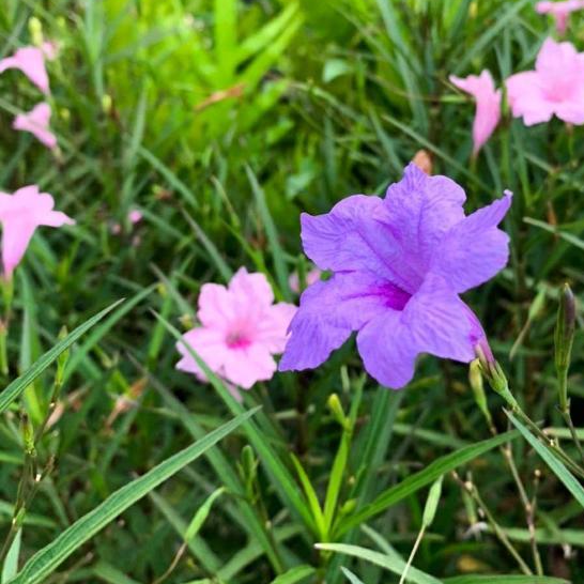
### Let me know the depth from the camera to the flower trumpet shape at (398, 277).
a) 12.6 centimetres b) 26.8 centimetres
b) 26.8 centimetres

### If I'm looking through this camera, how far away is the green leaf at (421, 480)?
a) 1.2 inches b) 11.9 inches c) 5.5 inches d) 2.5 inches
b) 11.9 inches

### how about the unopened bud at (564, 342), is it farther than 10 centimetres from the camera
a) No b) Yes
b) Yes

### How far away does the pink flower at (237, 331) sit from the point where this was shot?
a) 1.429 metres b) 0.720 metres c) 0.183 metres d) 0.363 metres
d) 0.363 metres

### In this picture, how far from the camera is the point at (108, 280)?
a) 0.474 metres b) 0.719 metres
a) 0.474 metres

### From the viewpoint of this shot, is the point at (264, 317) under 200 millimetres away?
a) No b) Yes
a) No

